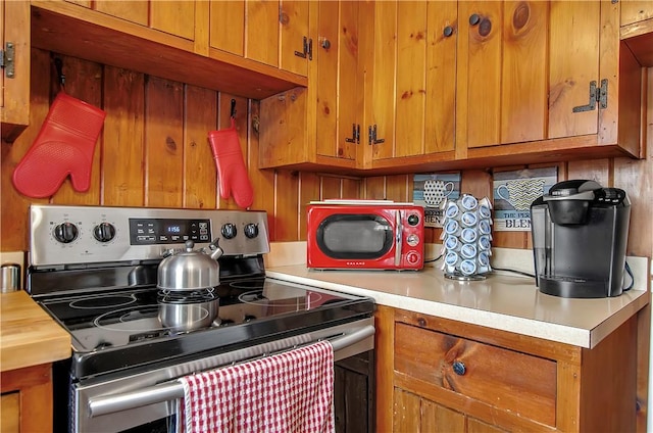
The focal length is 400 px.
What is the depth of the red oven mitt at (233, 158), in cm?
153.6
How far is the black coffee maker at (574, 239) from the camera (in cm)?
109.0
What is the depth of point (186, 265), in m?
1.02
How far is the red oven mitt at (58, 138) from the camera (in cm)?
116.8
